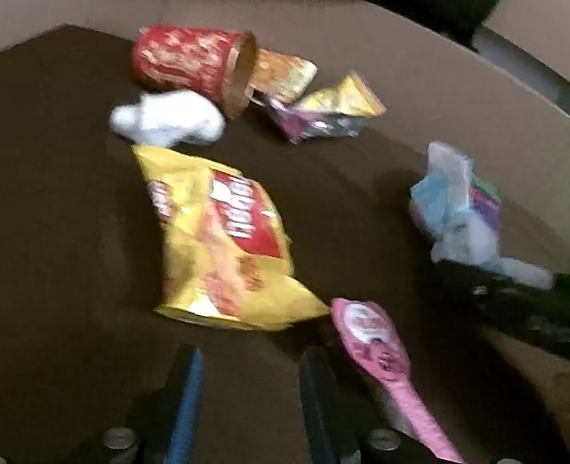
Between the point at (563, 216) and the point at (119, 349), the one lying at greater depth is the point at (563, 216).
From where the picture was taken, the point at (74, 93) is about 27.5 centimetres away.
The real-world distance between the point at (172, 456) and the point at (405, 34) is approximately 37.9 centimetres.
